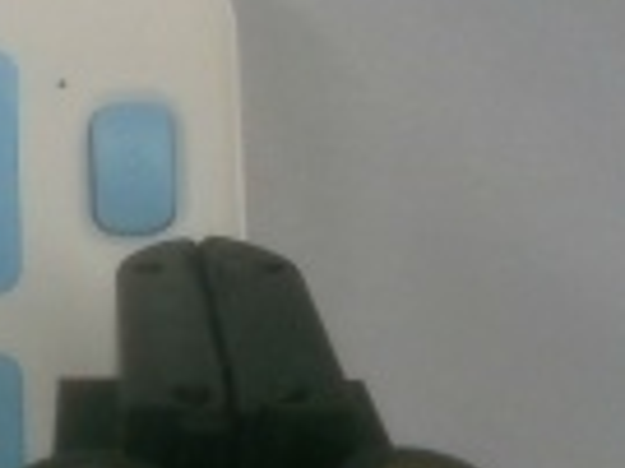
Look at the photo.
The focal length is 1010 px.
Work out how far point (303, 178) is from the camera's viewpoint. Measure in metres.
0.17 m
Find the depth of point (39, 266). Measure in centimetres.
13 cm
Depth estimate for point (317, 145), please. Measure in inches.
7 in
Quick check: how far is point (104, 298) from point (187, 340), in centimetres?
5 cm
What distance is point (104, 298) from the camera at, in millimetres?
135 mm
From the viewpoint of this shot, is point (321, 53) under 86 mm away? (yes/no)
no
